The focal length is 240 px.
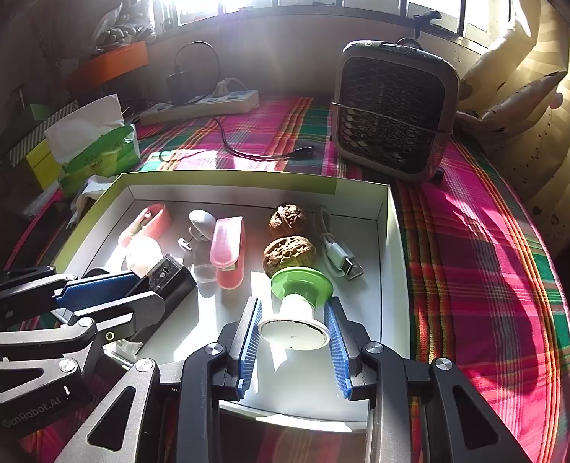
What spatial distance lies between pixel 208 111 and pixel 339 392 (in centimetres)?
43.3

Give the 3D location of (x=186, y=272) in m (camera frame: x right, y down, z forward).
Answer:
(-0.060, 0.024, 0.131)

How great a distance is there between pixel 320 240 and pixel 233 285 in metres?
0.064

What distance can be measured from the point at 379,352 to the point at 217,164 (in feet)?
0.754

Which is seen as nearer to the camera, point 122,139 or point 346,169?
point 346,169

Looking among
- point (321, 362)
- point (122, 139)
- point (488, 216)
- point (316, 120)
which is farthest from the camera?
point (316, 120)

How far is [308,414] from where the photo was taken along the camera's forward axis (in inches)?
3.55

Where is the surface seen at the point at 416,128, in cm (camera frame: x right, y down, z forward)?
(11.1, -9.0, 16.6)

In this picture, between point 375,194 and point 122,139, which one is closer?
point 375,194

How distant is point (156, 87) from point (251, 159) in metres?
0.528

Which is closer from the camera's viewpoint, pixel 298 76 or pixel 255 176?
pixel 255 176

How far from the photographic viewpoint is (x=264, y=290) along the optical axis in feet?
0.458

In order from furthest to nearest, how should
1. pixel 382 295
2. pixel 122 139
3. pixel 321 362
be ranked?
1. pixel 122 139
2. pixel 382 295
3. pixel 321 362

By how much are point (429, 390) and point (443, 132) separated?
7.50 inches

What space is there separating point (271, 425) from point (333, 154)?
249mm

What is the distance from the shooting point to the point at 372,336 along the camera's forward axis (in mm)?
115

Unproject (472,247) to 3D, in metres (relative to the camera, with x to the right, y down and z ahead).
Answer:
(0.161, 0.011, 0.155)

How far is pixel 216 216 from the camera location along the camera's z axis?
0.186m

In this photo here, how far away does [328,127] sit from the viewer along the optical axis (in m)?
0.309

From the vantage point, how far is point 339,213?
0.176 meters

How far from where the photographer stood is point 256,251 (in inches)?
6.26

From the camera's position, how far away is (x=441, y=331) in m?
0.113

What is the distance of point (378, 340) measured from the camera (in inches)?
4.43
